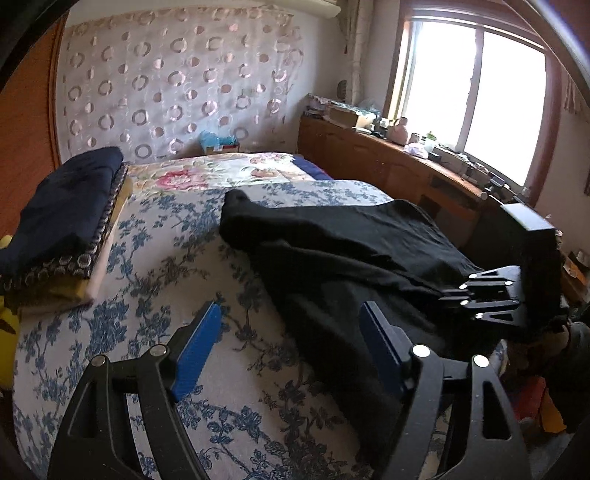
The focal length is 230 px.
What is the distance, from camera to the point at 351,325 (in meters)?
0.166

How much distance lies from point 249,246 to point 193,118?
1840 mm

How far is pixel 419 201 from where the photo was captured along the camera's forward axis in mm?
1274

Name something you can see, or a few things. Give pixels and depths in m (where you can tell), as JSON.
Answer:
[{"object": "cluttered wooden cabinet", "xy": [387, 162], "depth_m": 1.379}, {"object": "black garment", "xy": [350, 251]}, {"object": "floral bedspread", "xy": [166, 258], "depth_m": 0.226}]

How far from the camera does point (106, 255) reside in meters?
0.200

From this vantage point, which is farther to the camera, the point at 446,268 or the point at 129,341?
the point at 446,268

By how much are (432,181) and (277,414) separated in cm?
146.4

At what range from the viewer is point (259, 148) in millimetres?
1974

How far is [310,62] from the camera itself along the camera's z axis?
162.8 centimetres

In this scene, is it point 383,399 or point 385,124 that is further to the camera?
point 385,124

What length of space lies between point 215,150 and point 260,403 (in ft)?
5.905

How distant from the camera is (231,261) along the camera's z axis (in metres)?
0.241

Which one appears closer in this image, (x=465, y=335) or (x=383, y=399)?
(x=383, y=399)

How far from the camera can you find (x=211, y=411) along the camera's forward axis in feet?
0.396

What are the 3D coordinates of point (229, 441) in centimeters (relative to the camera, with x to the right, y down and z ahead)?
(-3.9, 12.3, 10.7)

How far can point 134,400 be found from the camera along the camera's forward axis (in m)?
0.108

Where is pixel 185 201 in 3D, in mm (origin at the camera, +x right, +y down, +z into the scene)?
(-162, -76, 326)

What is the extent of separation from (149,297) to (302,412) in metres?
0.165
